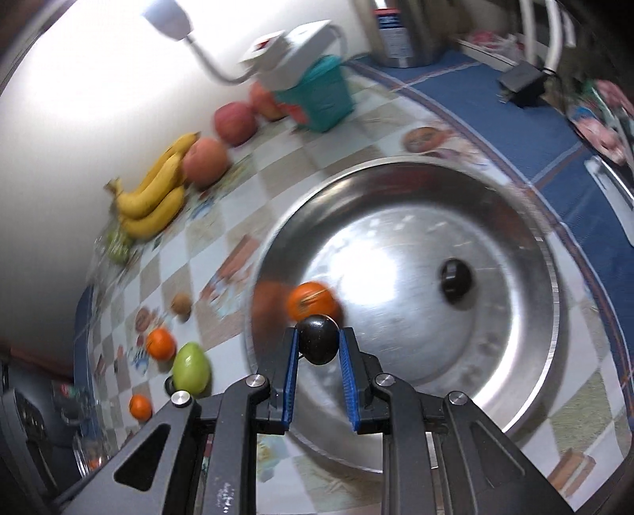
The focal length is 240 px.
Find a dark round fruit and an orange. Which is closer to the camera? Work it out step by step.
Dark round fruit: at (317, 331), depth ≈ 12.4 cm
Orange: at (159, 344), depth ≈ 22.5 cm
Comparison: 12.4 < 22.5
Closer: dark round fruit
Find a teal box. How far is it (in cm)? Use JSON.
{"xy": [320, 99], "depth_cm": 22.7}
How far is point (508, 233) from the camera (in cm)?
13.6
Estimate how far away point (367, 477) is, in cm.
13.1
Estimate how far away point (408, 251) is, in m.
0.181
